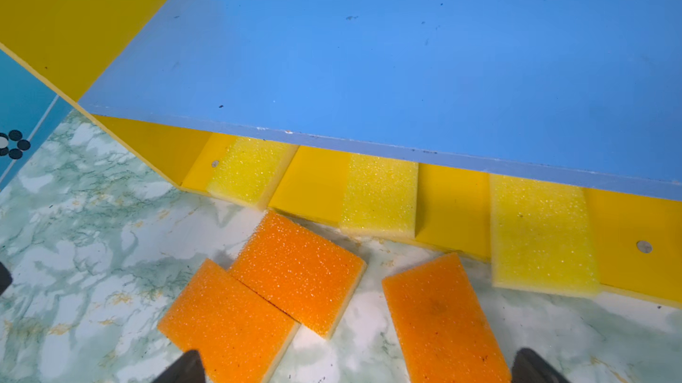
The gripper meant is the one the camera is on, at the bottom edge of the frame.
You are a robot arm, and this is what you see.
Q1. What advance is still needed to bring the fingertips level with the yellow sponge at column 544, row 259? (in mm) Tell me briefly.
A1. About 132 mm, forward only.

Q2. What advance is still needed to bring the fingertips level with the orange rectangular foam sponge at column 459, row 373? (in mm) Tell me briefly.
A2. About 84 mm, forward only.

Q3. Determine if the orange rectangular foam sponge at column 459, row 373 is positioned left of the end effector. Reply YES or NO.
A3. NO.

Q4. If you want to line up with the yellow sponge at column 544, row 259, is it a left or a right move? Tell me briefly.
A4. The yellow sponge at column 544, row 259? right.

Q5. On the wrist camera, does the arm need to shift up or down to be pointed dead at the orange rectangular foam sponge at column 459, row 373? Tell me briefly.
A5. Direction: down.

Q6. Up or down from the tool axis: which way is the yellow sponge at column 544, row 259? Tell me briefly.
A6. It's down in the gripper's frame.

